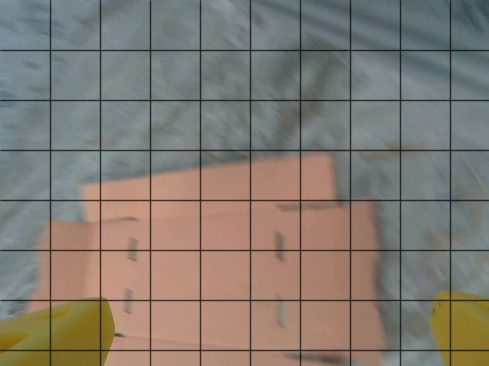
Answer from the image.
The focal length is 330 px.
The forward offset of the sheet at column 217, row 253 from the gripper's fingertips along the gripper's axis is 14.8 cm.
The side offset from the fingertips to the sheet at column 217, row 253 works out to 4.2 cm left.
